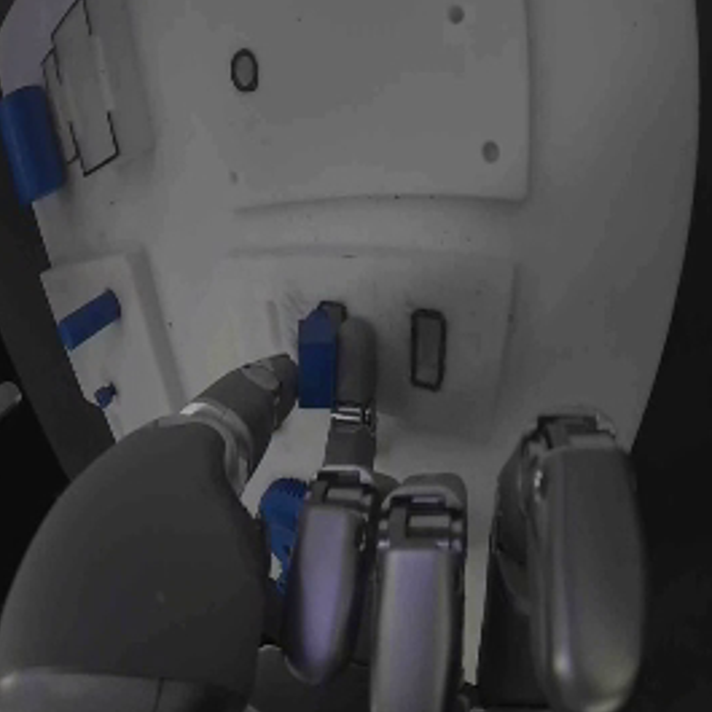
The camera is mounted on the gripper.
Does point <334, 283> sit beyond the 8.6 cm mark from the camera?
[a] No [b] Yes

b

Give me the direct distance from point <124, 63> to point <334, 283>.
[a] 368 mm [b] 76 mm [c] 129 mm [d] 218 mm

c

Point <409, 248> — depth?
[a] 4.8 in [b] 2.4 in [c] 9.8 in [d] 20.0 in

a

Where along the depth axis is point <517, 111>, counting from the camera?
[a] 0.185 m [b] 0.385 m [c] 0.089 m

c

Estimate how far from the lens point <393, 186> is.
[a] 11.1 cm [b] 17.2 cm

a

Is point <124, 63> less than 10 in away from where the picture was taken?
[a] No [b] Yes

b

